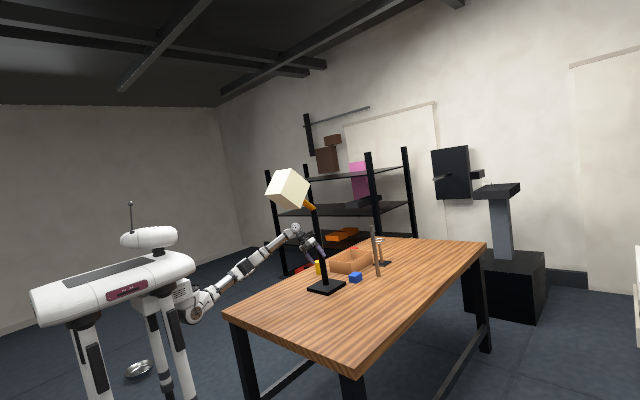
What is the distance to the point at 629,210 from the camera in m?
2.69

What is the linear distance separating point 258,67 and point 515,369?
4.25m

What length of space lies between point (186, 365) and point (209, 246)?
5.91m

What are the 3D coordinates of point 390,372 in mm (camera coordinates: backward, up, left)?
(-2316, -1285, -525)

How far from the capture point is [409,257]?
221.9 cm

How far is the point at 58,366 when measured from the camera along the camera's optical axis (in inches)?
126.18

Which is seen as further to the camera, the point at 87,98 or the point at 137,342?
the point at 87,98

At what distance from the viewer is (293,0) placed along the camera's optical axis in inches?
122.10

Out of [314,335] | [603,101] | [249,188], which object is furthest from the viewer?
[249,188]

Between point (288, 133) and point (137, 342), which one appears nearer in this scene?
point (137, 342)

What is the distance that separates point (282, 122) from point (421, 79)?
2.66 metres

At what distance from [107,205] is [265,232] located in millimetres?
2915

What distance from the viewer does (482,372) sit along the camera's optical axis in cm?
216.6

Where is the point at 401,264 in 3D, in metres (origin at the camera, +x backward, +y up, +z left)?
(-2.109, -0.438, -0.553)

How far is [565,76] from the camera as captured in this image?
2852 millimetres

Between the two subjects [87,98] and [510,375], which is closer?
[510,375]

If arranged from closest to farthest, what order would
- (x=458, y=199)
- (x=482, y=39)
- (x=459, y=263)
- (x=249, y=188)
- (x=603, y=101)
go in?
(x=459, y=263) < (x=603, y=101) < (x=482, y=39) < (x=458, y=199) < (x=249, y=188)

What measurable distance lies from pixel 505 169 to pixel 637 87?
3.805ft

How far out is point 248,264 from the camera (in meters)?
1.70

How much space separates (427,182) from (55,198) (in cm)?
575.1

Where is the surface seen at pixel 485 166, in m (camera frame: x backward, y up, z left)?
(-3.460, 0.373, -1.843)

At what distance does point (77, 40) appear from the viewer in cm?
283.0

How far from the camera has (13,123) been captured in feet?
15.49
